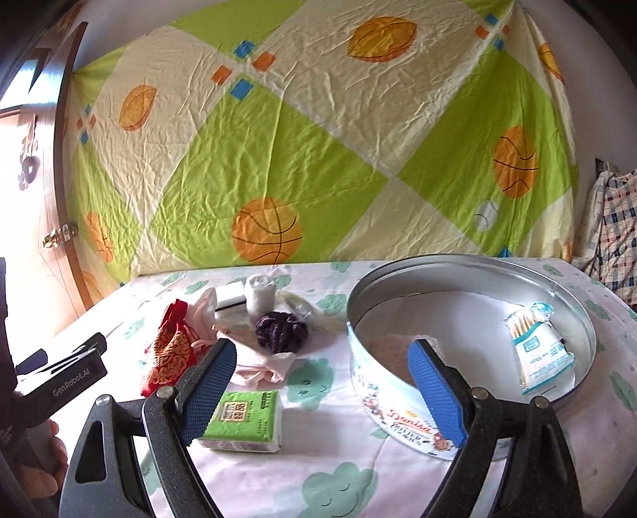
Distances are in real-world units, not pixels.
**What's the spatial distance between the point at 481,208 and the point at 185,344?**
55.7 centimeters

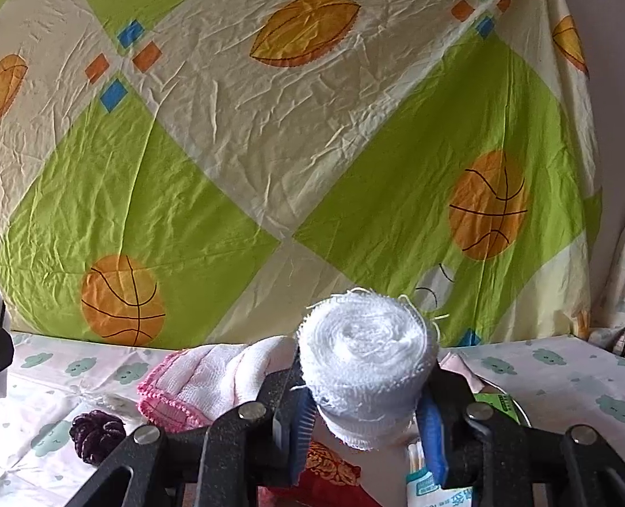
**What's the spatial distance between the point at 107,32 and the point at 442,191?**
57.9 centimeters

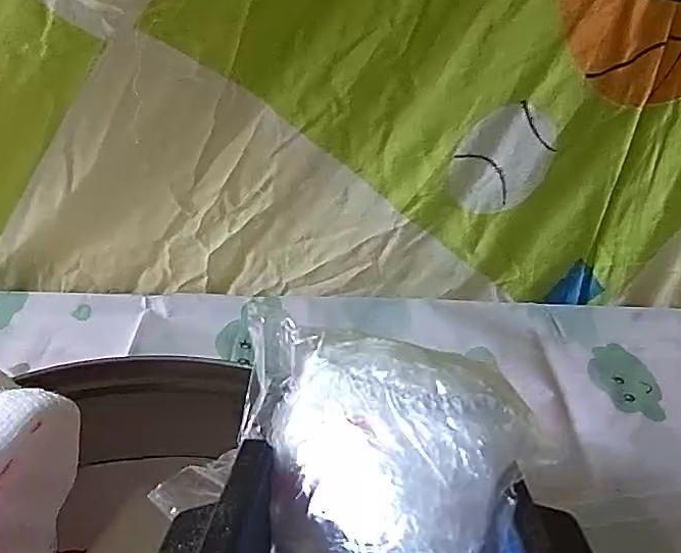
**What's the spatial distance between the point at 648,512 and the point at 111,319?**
31.9 centimeters

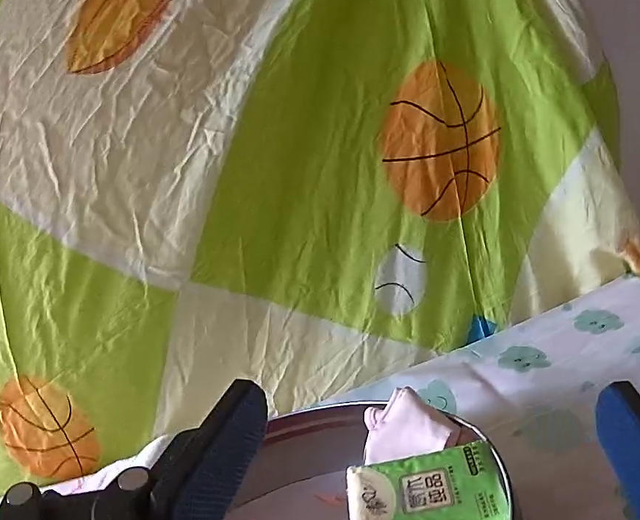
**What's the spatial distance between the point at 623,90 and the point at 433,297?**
36.8 centimeters

